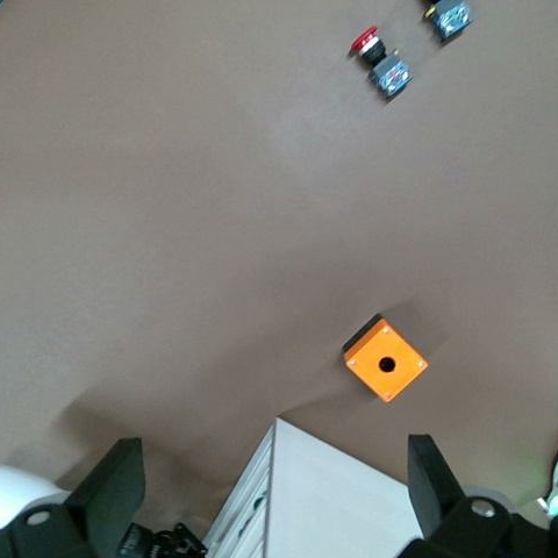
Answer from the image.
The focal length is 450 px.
What's the remaining forward stroke to the orange box at (385, 358) in cm? Leave out the unit.
40.3

What's the lateral misalignment of the orange box at (385, 358) relative to the jaws in cm? Leave out the unit. Use signs: + is left.
-11.7

